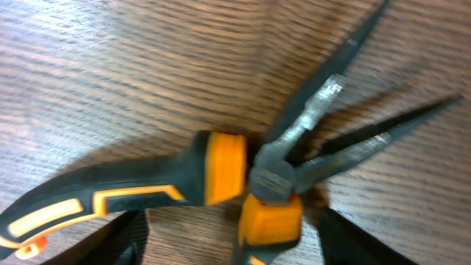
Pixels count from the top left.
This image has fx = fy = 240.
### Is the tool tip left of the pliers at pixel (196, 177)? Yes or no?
No.

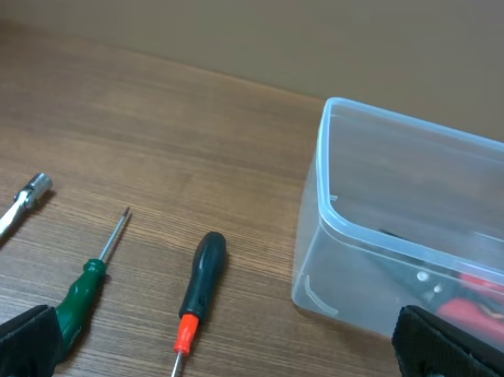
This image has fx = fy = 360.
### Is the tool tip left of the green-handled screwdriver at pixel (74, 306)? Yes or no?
No.

